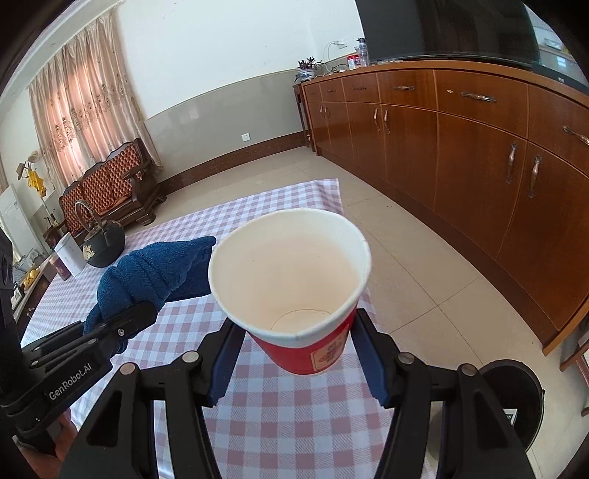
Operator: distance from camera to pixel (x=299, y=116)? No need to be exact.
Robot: It's about 227 centimeters away.
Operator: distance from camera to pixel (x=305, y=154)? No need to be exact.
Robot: It's about 222 centimeters away.
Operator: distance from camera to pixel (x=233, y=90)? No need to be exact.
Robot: It's about 190 centimeters away.
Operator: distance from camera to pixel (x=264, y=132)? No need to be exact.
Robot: It's about 230 centimeters away.
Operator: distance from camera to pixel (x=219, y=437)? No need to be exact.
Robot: It's about 14 centimeters away.
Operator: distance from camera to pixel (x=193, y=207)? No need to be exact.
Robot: It's about 179 centimeters away.
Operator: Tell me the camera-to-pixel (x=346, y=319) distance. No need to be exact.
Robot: 8 centimeters, roughly.
